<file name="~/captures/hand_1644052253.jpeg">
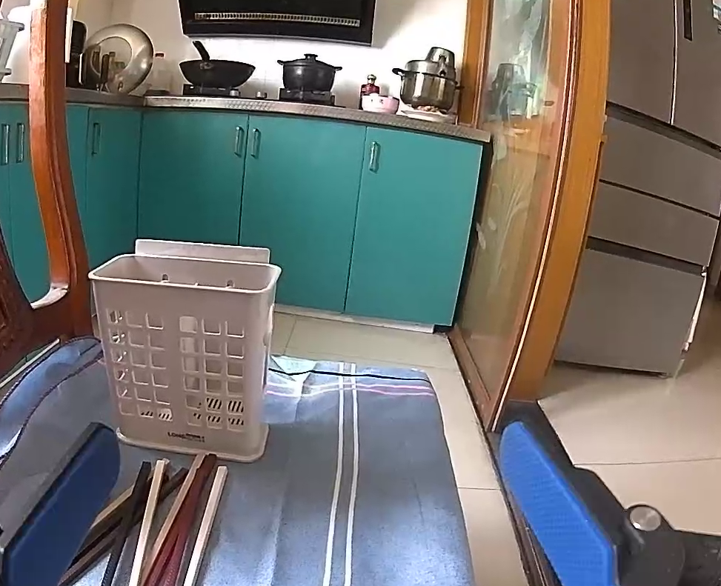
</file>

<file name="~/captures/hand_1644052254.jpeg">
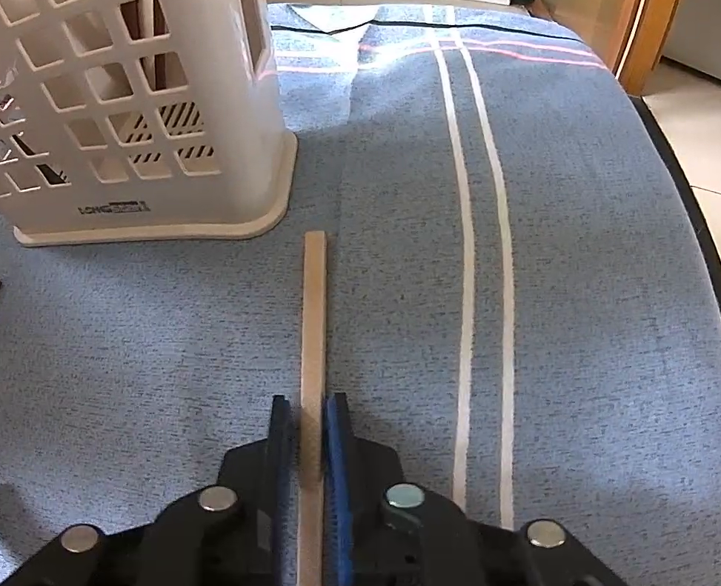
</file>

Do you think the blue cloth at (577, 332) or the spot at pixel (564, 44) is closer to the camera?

The blue cloth at (577, 332) is closer.

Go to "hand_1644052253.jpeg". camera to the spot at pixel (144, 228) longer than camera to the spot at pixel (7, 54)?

Yep

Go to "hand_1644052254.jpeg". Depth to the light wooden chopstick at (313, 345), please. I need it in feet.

Depth: 0.4 feet.

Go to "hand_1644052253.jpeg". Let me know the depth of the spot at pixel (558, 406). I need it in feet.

Estimated at 4.4 feet.

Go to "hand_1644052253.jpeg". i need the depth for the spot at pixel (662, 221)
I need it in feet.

Close to 4.7 feet.

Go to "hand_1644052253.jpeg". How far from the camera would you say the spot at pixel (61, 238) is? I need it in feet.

Maybe 1.3 feet.

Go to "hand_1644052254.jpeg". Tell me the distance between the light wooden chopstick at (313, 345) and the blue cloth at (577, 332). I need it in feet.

Best guess: 0.3 feet.

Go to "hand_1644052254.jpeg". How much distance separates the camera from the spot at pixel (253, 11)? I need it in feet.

Its depth is about 0.4 feet.

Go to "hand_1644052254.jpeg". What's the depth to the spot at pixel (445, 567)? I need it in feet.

Its depth is about 0.2 feet.

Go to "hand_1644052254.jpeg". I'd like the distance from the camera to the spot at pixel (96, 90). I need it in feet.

I'd estimate 0.3 feet.

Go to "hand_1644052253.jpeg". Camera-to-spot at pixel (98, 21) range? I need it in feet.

Looks like 5.2 feet.

